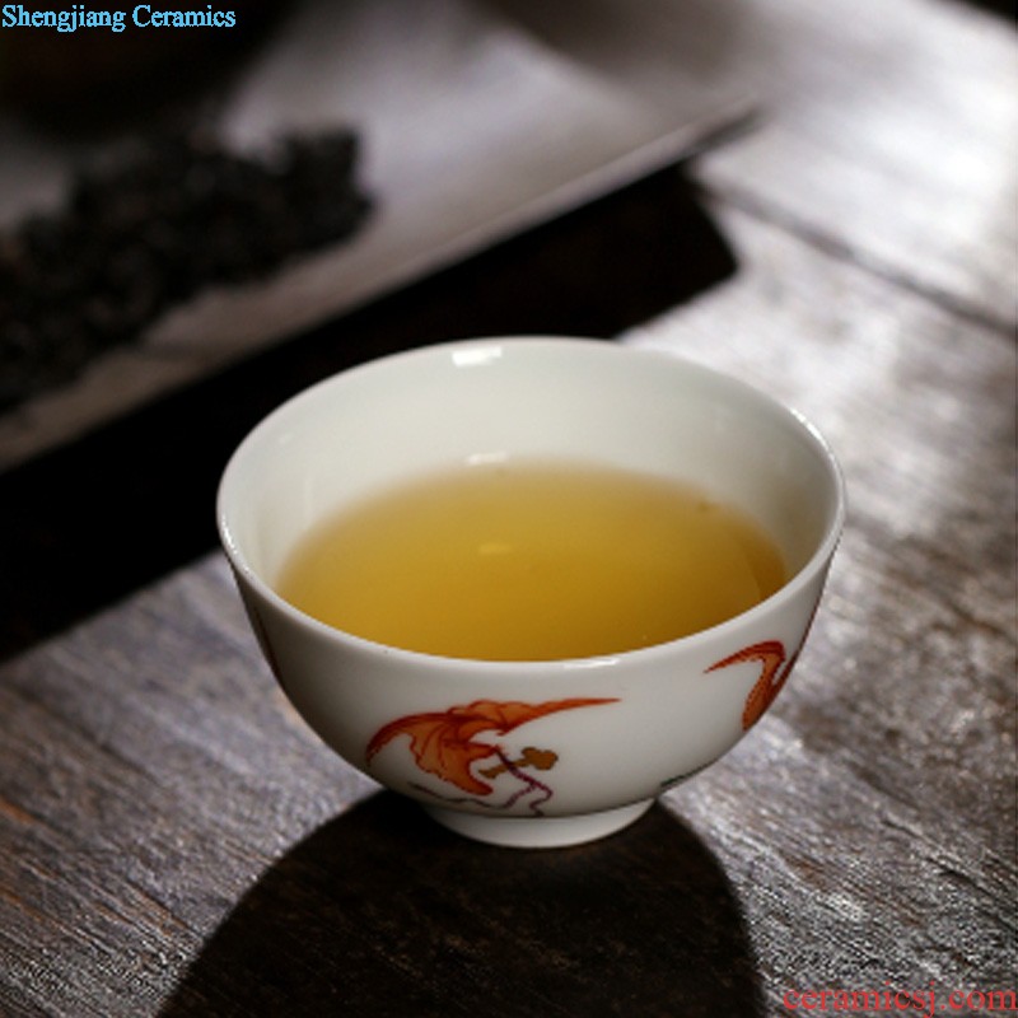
Q: distance from camera to the yellow tea liquid @ (x=532, y=564)?
1: 317 millimeters
2: 647 millimeters
3: 1318 millimeters
A: 1
Q: Along its longest axis, how long is the yellow tea liquid @ (x=532, y=564)?
1: 28 millimeters
2: 60 millimeters
3: 130 millimeters
A: 2
Q: what is distance between the tea cup rim @ (x=537, y=666) and the yellow tea liquid @ (x=532, y=564)
1: 21 millimeters
2: 44 millimeters
A: 2
Q: How long is the tea cup rim @ (x=537, y=666) in reality?
1: 110 millimeters
2: 69 millimeters
3: 43 millimeters
4: 176 millimeters
A: 2
